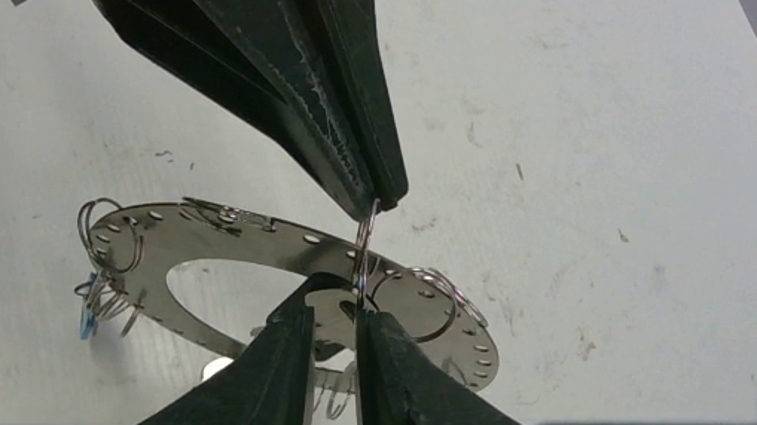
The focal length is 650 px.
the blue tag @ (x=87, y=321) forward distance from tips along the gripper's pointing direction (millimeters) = 80
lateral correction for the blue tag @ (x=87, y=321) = left
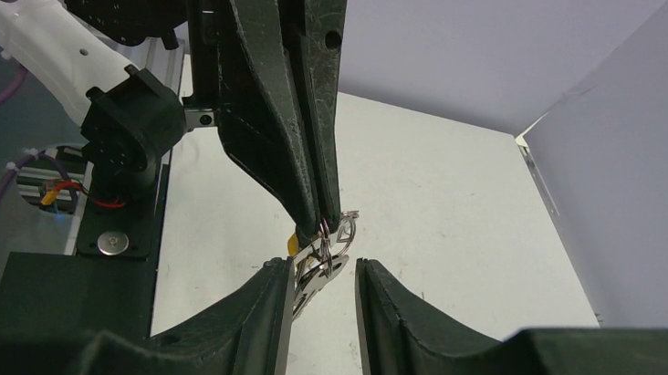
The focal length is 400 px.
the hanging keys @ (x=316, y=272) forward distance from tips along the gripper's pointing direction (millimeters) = 8
